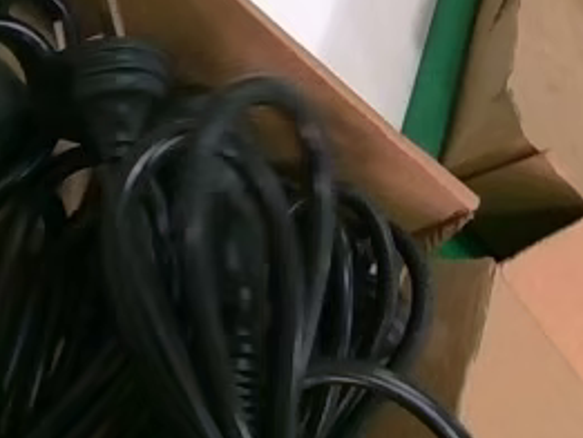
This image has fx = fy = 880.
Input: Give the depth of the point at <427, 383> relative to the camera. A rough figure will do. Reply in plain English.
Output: The camera is separated from the point at <427, 383> by 31 centimeters.
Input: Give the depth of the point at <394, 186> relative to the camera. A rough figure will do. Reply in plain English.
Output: The camera is separated from the point at <394, 186> by 30 centimeters.
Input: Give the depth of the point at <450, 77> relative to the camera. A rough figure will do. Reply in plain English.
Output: The camera is separated from the point at <450, 77> by 39 centimeters.
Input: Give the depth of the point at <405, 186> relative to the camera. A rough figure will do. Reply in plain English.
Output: The camera is separated from the point at <405, 186> by 30 centimeters.
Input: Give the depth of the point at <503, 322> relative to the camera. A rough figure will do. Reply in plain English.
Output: The camera is separated from the point at <503, 322> by 33 centimeters.
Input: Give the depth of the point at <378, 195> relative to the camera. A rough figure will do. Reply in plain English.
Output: The camera is separated from the point at <378, 195> by 31 centimeters.
